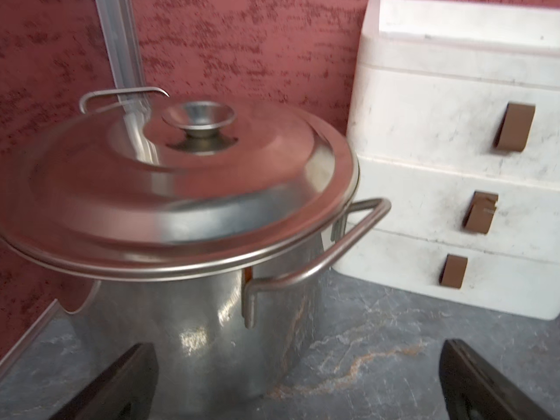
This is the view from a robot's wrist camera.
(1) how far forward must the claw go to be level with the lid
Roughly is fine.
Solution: 9 centimetres
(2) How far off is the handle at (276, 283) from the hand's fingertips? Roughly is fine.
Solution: 6 centimetres
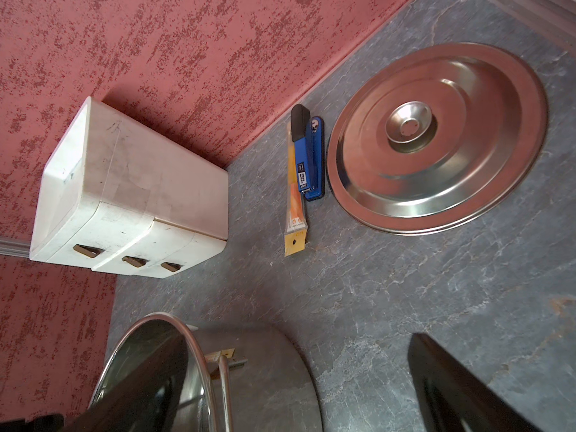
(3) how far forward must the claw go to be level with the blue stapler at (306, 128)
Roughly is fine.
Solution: 36 centimetres
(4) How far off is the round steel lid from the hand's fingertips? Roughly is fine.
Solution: 30 centimetres
